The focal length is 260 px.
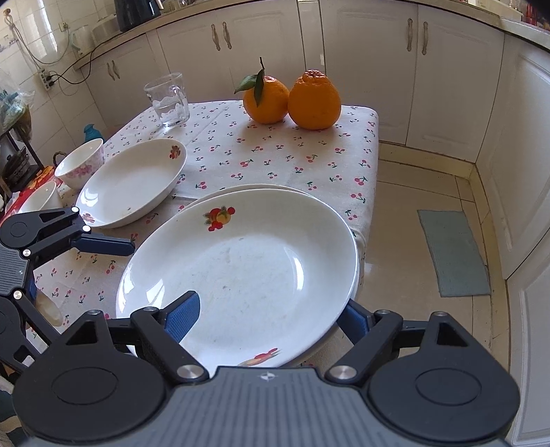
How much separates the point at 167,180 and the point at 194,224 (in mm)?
160

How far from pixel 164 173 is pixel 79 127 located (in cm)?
177.4

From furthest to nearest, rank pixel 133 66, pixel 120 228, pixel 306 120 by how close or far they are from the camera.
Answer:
pixel 133 66
pixel 306 120
pixel 120 228

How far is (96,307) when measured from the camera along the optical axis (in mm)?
215

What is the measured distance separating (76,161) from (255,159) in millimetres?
360

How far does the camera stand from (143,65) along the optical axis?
115.7 cm

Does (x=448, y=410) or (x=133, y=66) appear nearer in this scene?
(x=448, y=410)

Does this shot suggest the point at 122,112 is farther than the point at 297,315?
Yes

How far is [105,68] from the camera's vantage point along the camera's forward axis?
1.210 m

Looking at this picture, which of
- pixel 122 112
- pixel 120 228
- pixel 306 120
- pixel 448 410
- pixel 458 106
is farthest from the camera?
pixel 122 112

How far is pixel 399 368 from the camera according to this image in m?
0.052

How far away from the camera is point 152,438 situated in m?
0.030

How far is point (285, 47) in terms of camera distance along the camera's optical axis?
922 millimetres

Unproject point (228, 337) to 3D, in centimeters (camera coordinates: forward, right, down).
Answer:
(14.8, -2.8, 7.0)

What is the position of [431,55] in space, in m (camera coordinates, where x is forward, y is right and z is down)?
(0.707, 0.608, -0.659)

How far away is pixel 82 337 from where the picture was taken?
0.210 ft

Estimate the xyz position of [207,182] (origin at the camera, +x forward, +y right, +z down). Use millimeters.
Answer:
(323, -86, -53)

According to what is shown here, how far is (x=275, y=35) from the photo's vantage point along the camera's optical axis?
2.916 feet

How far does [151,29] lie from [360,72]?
105.3 cm

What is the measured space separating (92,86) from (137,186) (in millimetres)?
1790

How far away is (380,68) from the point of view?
0.850 metres

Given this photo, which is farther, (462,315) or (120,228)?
(462,315)

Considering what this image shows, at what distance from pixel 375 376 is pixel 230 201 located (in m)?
0.185
